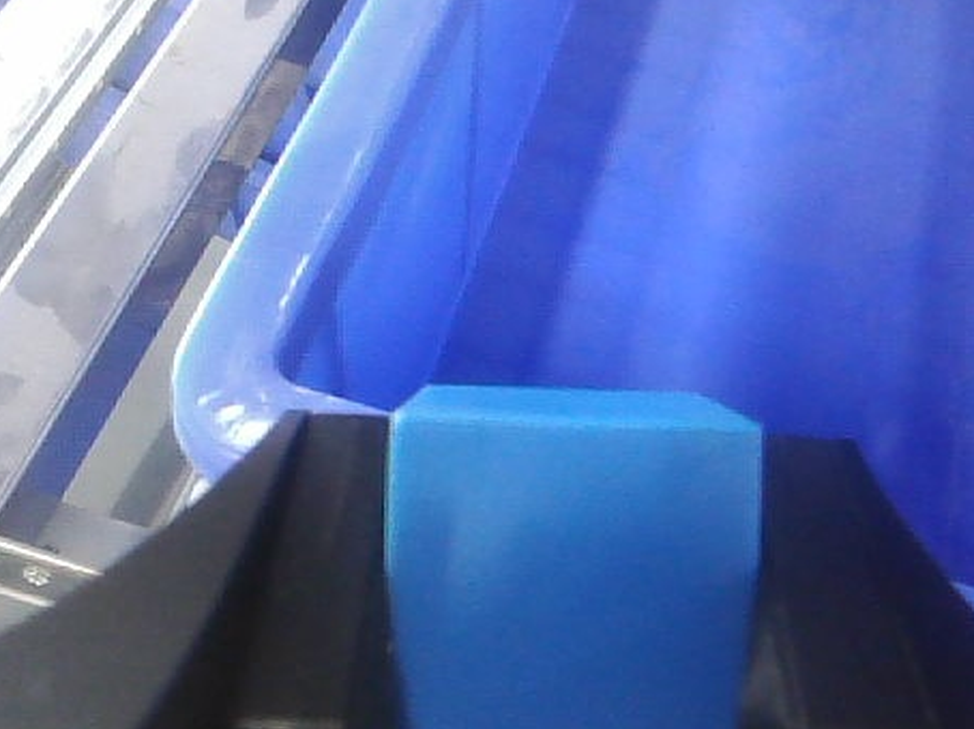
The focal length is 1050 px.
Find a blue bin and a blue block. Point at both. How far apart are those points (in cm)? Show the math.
Blue bin: at (824, 116), depth ≈ 46.9 cm
Blue block: at (573, 539), depth ≈ 9.4 cm
Gap across the image ≈ 15.2 cm
Depth gap = 46.9 - 9.4 = 37.5 cm
Total distance = √(gap across the image² + depth gap²) = √(15.2² + 37.5²) = 40.5 cm
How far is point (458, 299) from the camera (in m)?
0.388
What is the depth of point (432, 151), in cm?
26.6
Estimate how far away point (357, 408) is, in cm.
19.3
